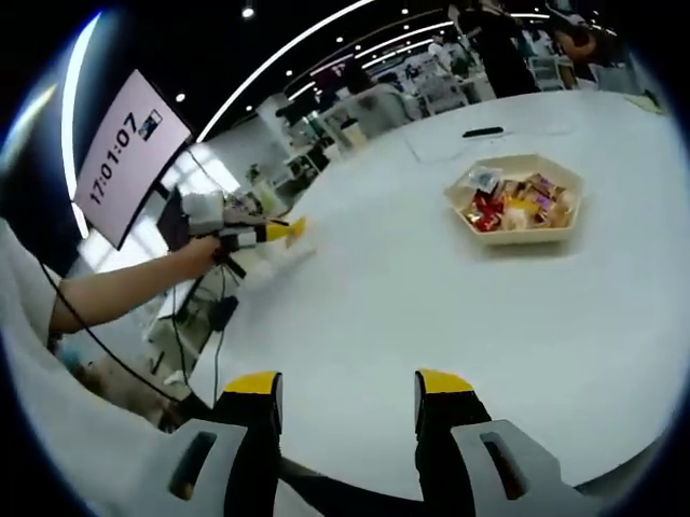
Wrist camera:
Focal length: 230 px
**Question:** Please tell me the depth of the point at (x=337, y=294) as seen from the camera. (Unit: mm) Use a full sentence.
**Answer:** The point at (x=337, y=294) sits 327 mm from the camera.

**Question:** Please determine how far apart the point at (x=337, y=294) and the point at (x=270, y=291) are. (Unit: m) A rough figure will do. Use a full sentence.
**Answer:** The segment joining the point at (x=337, y=294) and the point at (x=270, y=291) has a length of 0.19 m.

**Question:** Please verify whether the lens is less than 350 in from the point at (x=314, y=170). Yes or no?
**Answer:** Yes

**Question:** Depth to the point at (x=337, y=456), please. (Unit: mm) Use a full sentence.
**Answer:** From the lens, the point at (x=337, y=456) is about 158 mm away.

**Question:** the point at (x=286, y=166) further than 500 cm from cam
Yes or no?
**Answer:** No

